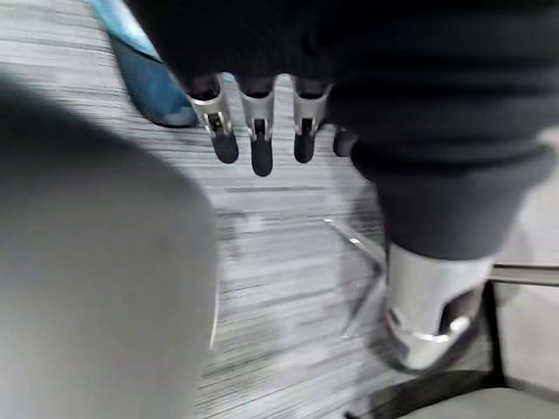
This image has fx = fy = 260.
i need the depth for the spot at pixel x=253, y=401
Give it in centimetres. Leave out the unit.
59.8
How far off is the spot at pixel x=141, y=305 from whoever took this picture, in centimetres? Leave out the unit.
15.0
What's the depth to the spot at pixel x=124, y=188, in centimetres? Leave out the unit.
15.7
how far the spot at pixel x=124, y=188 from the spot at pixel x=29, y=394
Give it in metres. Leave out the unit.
0.104
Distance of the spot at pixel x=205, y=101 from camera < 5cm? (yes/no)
no
